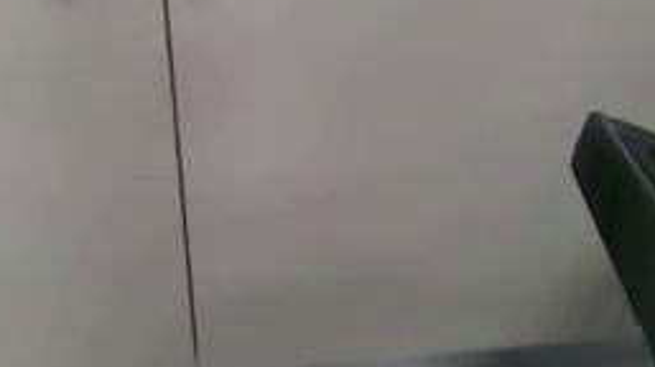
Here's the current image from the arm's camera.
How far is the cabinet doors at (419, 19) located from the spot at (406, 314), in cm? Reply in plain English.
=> Around 31.7 centimeters.
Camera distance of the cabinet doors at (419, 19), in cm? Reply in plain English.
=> Around 56.2 centimeters.
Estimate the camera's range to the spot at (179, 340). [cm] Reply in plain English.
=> The camera is 76.0 centimeters from the spot at (179, 340).
